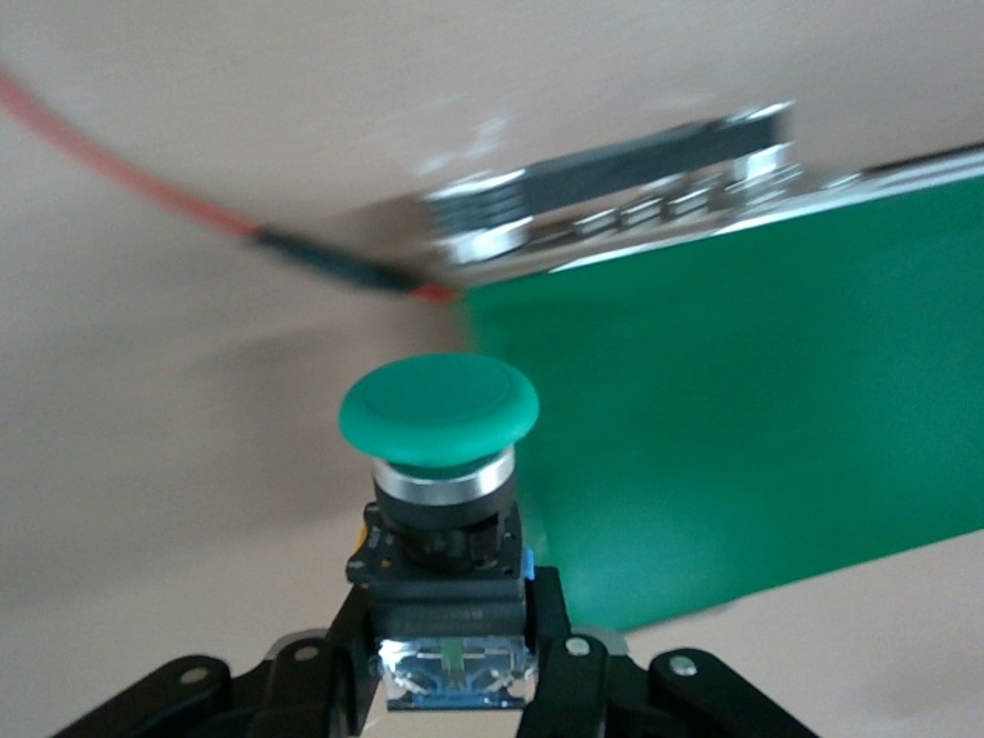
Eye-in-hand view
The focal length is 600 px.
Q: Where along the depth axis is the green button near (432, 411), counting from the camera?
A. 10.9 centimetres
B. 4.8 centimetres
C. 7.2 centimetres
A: A
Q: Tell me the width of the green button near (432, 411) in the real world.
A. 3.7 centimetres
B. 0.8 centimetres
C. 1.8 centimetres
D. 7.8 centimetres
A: A
